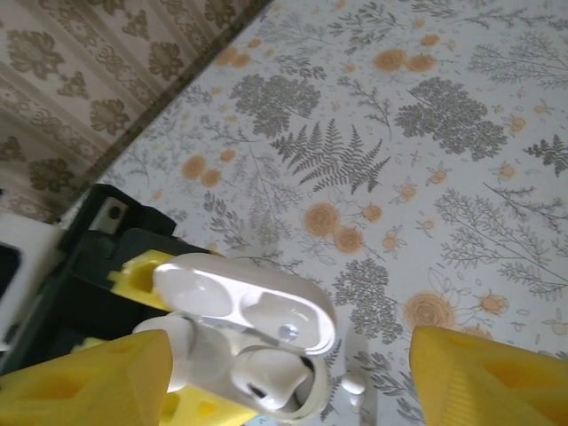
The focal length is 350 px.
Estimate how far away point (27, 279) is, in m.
0.137
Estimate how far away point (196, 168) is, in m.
0.499
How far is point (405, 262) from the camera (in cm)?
34.1
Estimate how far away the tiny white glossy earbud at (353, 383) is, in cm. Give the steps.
Actual size ~ 2.9 cm
Endpoints: (348, 372), (362, 404)
Apparent size = sqrt((362 - 348)**2 + (404 - 372)**2) = 35 px
Distance = focal length * actual size / apparent size = 350 * 2.9 / 35 = 29.0 cm
